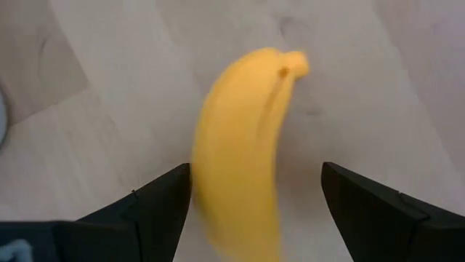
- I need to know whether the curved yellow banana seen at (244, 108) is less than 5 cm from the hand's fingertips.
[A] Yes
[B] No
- A
